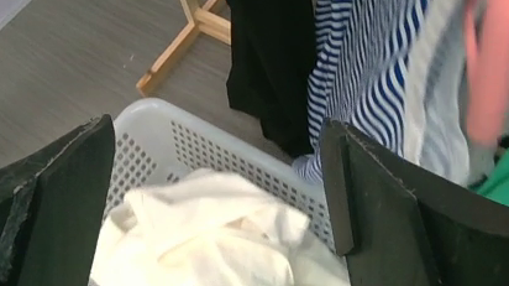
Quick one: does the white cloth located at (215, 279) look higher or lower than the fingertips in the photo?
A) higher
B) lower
B) lower
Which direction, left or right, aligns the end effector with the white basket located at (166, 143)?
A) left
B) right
A) left
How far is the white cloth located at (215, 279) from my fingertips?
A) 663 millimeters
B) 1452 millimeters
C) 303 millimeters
C) 303 millimeters
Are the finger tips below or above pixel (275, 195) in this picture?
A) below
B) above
B) above
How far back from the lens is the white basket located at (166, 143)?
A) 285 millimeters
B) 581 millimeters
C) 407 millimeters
B) 581 millimeters
